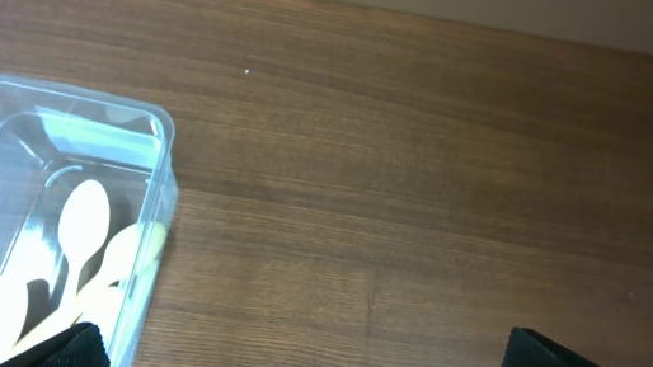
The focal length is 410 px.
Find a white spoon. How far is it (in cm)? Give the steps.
Location: (85, 210)
Edge pixels: (60, 246), (100, 246)
Apparent span = 100 - 60 = 40 px
Real span ≈ 3.0 cm
Depth = focal length × real span / apparent span = 410 × 3.0 / 40 = 30.8 cm
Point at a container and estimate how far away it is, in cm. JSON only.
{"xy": [51, 133], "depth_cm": 31.1}
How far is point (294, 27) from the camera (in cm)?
43.0
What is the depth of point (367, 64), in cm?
42.6
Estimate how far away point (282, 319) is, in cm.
32.8
